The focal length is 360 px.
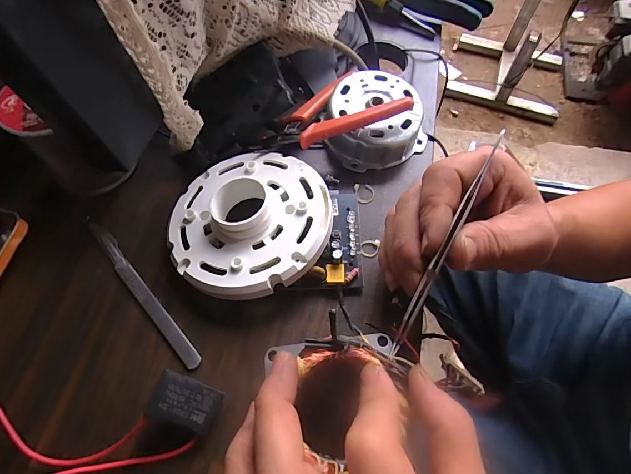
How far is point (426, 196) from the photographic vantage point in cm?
18.9

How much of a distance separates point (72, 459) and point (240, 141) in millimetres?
225

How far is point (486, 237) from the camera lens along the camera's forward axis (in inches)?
7.18

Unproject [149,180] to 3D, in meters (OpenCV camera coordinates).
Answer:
(-0.131, -0.045, 0.287)

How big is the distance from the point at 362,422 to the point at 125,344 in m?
0.167

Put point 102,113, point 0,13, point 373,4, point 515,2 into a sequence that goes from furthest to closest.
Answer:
point 515,2, point 373,4, point 102,113, point 0,13

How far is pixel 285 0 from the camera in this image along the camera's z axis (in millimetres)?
279

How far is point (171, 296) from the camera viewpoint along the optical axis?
0.802 feet

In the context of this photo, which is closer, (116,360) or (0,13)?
(0,13)

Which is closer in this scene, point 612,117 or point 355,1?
point 355,1

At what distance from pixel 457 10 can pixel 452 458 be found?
401mm

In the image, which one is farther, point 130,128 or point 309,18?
point 309,18

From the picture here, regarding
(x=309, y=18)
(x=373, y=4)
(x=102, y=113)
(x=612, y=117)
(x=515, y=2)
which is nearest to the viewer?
(x=102, y=113)

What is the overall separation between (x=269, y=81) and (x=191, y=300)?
0.172 meters

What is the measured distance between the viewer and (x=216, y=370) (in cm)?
22.4

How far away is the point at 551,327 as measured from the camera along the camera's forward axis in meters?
0.449

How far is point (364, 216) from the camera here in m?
0.274

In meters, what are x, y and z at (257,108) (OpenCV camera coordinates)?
(-0.045, -0.099, 0.278)

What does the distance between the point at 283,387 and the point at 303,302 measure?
0.283 ft

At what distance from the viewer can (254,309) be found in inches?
9.41

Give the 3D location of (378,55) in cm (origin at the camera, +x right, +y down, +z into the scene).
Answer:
(6.6, -18.8, 37.3)

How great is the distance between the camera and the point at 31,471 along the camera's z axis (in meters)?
0.198

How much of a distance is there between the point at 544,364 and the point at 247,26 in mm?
472
